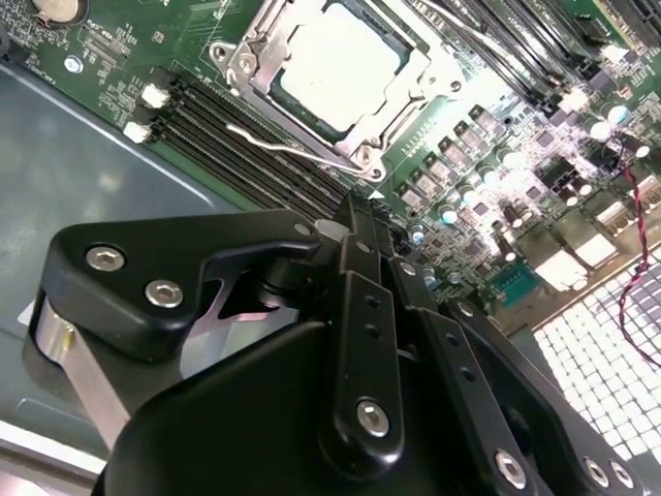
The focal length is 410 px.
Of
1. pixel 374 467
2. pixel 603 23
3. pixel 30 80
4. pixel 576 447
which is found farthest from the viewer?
pixel 30 80

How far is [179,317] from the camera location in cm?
7.0

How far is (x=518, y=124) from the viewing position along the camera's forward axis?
19.8 cm

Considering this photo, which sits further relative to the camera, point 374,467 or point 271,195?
point 271,195

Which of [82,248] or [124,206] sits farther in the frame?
[124,206]

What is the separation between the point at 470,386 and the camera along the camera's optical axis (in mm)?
78

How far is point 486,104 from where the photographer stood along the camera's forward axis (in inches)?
7.62

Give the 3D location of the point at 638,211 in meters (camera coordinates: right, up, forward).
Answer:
(0.139, 0.016, 0.182)

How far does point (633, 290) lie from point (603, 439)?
13.5 cm

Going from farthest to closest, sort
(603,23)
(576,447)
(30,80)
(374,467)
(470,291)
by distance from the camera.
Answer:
(470,291), (30,80), (603,23), (576,447), (374,467)

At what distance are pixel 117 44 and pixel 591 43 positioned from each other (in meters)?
0.208

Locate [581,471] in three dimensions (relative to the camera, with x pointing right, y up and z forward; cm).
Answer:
(4.7, -4.2, 7.5)

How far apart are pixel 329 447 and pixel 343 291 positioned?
0.037m

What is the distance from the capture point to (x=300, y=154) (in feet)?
0.681

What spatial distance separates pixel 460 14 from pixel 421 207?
0.304ft

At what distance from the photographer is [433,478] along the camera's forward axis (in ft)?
0.213

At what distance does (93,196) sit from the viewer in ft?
0.679

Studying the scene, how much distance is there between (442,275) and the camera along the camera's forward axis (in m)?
0.249

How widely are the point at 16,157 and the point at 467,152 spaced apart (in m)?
0.222

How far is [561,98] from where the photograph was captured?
17.7 centimetres

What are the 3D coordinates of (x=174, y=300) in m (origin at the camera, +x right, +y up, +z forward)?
(-0.027, -0.009, 0.072)

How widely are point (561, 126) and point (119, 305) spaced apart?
0.209m

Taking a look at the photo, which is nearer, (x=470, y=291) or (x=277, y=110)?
(x=277, y=110)
